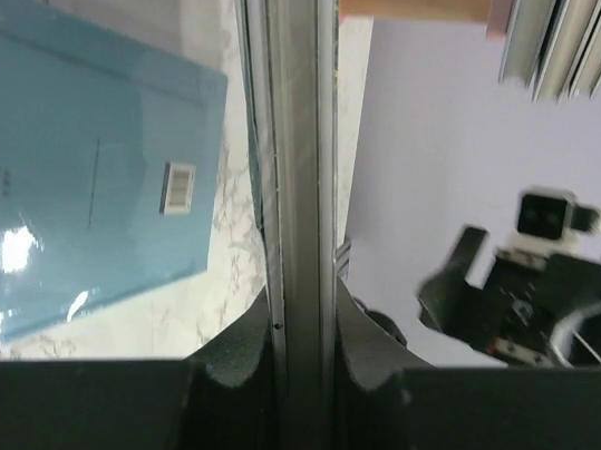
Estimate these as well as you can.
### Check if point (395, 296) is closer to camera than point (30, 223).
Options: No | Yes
No

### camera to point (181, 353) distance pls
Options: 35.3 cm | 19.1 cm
35.3 cm

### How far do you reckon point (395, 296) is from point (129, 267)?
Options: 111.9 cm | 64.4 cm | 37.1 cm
64.4 cm

